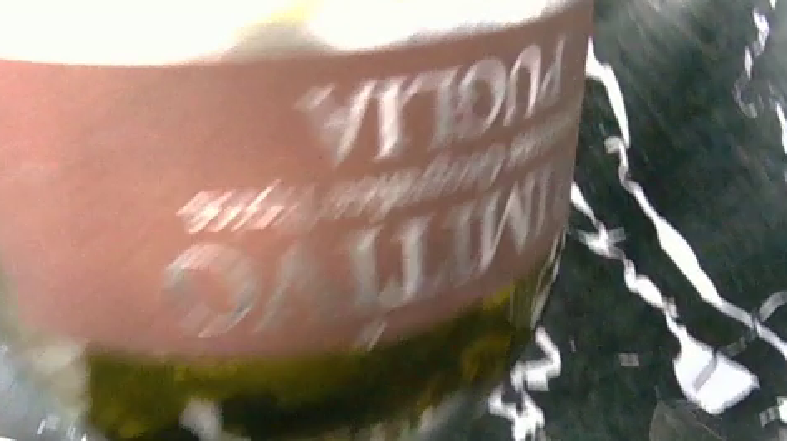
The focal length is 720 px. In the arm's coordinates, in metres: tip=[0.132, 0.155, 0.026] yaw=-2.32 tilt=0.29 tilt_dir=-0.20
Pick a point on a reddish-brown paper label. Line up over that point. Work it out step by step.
Reddish-brown paper label: at (238, 209)
Spot straight below the gripper: (471, 374)
Offset right in the image: about -0.015 m
Offset up in the image: about 0.071 m
Image right, in the arm's axes = (cos(yaw), sin(yaw)) = (cos(-2.32), sin(-2.32)) = (-0.681, -0.732)
Image up, in the arm's axes = (-sin(yaw), cos(yaw)) = (0.732, -0.681)
Move = offset right * image right + offset up * image up = -0.015 * (-0.681, -0.732) + 0.071 * (0.732, -0.681) = (0.062, -0.037) m
Target = tip + move = (0.132, 0.155) + (0.062, -0.037) = (0.194, 0.118) m
Length of the move = sqrt(0.062^2 + (-0.037)^2) = 0.072 m
Already lined up (within 0.02 m)? 0.072 >= 0.02, so no
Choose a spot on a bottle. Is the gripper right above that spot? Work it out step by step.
Bottle: at (188, 242)
Spot straight below the gripper: (471, 374)
Offset right in the image: about -0.020 m
Offset up in the image: about 0.067 m
Image right, in the arm's axes = (cos(yaw), sin(yaw)) = (cos(-2.32), sin(-2.32)) = (-0.681, -0.732)
Image up, in the arm's axes = (-sin(yaw), cos(yaw)) = (0.732, -0.681)
Move = offset right * image right + offset up * image up = -0.020 * (-0.681, -0.732) + 0.067 * (0.732, -0.681) = (0.063, -0.031) m
Target = tip + move = (0.132, 0.155) + (0.063, -0.031) = (0.195, 0.124) m
Length of the move = sqrt(0.063^2 + (-0.031)^2) = 0.070 m
Lined up (within 0.02 m)? 0.070 >= 0.02, so no
